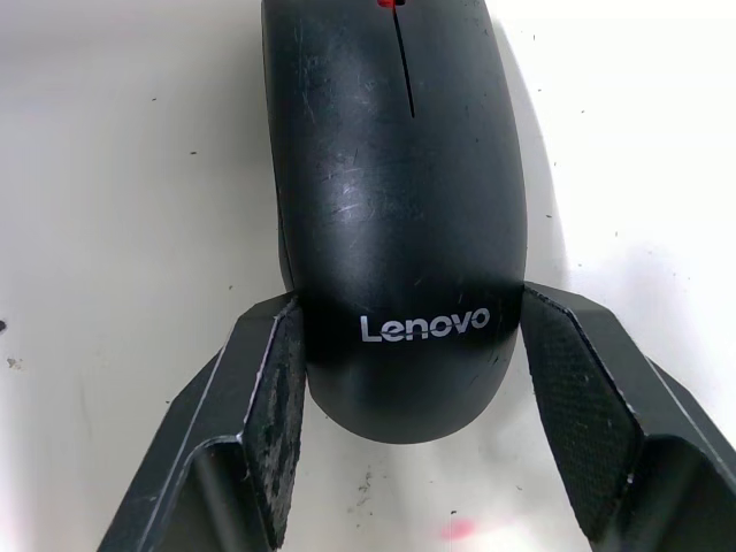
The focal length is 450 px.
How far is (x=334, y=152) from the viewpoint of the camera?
9.0cm

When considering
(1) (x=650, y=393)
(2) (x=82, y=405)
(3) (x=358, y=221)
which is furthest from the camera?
(2) (x=82, y=405)

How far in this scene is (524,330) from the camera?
9.6cm

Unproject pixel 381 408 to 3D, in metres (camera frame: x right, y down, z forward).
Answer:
(0.003, 0.026, 0.088)

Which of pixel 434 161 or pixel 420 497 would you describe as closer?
pixel 434 161

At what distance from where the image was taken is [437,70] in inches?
3.64

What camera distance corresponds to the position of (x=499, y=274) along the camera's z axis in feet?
0.298

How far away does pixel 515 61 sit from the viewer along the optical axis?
0.136 m

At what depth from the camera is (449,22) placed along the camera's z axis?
9.5 centimetres

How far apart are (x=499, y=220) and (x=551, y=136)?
58mm

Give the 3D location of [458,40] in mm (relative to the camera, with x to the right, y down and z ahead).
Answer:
(19, -50, 96)

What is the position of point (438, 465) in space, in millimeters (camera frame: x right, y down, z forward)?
(19, 51, 122)

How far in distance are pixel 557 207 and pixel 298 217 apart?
80 millimetres

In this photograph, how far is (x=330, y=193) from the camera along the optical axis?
89mm

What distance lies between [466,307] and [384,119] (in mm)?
40

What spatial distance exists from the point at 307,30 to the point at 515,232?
0.061m

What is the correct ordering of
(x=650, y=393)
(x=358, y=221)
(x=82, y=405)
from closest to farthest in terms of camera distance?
(x=650, y=393), (x=358, y=221), (x=82, y=405)

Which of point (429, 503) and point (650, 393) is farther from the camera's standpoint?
point (429, 503)

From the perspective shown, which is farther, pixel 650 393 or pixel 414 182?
pixel 414 182

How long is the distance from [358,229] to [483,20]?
0.199ft

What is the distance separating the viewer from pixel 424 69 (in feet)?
0.301

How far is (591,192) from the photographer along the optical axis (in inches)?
5.24

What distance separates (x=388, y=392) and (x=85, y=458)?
90 mm
